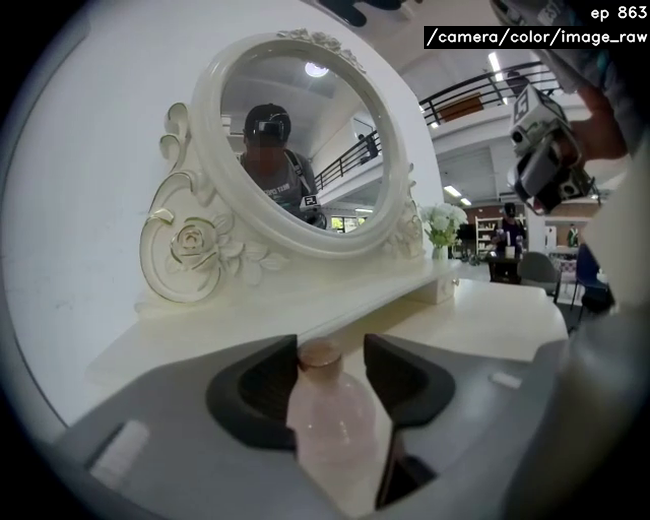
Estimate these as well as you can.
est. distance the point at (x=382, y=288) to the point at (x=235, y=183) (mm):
289
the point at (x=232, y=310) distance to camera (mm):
194
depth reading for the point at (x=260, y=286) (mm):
222
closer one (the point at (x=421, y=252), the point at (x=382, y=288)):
point at (x=382, y=288)
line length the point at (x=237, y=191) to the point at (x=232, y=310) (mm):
171
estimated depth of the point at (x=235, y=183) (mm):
186
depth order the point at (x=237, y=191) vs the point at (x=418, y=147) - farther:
point at (x=418, y=147)
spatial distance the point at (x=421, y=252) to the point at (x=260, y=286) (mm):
501
